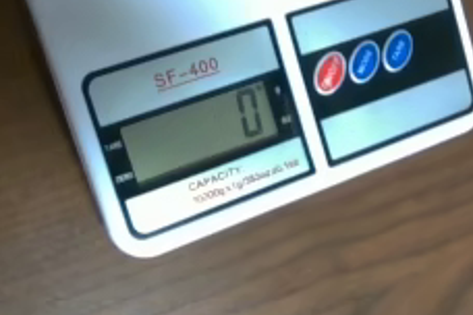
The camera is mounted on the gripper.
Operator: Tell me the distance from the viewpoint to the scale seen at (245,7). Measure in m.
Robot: about 0.23 m
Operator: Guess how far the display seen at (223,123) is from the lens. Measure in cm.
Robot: about 22 cm
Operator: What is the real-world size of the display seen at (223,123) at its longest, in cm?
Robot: about 5 cm
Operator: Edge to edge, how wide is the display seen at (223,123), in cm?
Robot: about 2 cm
